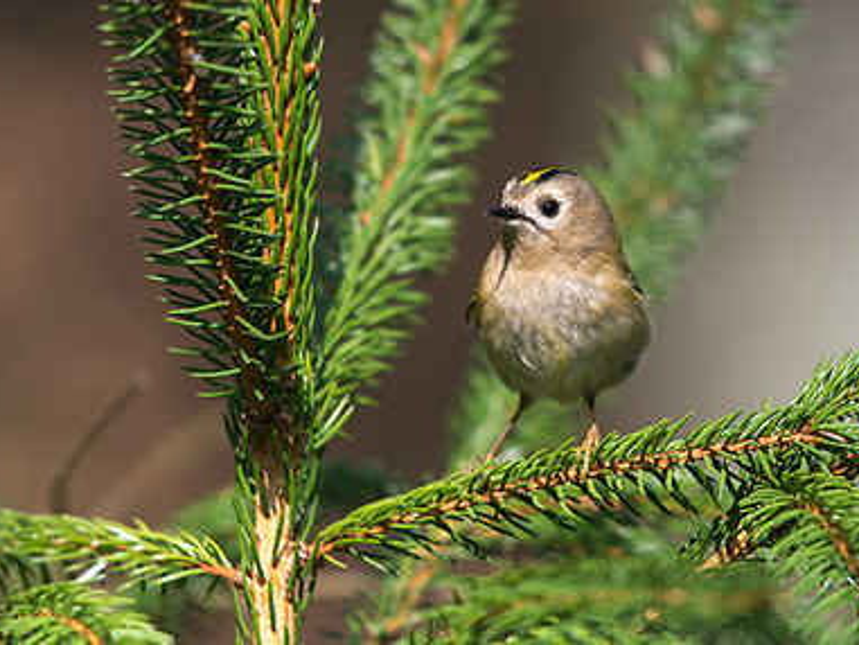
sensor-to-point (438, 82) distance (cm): 34.7
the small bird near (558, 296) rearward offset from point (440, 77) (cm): 5.5
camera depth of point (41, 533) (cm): 29.5
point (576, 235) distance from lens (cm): 40.9
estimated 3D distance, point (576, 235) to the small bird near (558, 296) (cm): 2.0
